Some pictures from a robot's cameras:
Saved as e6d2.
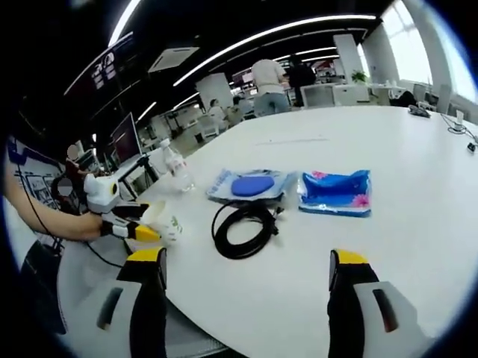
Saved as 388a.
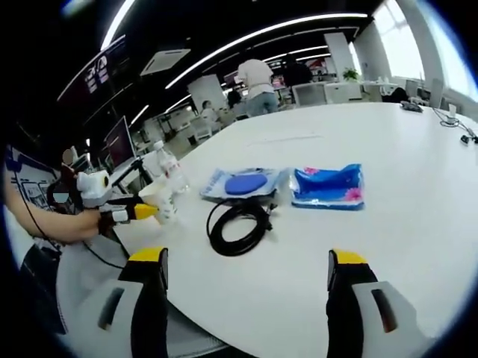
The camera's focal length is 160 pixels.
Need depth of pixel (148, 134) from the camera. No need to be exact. about 466 cm
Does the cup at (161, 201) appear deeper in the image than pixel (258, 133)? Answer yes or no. no
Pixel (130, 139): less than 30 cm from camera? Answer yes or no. no
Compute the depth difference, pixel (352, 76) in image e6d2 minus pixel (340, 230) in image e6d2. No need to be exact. about 204 cm
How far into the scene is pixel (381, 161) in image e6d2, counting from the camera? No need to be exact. about 27 cm
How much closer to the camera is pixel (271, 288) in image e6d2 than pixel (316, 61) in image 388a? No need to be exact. 386 cm
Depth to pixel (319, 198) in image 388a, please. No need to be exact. about 25 cm
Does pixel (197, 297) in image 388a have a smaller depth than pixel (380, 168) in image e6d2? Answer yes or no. yes
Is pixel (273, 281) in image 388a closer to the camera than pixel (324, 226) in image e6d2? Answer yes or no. yes
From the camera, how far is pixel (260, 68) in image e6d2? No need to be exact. about 180 cm
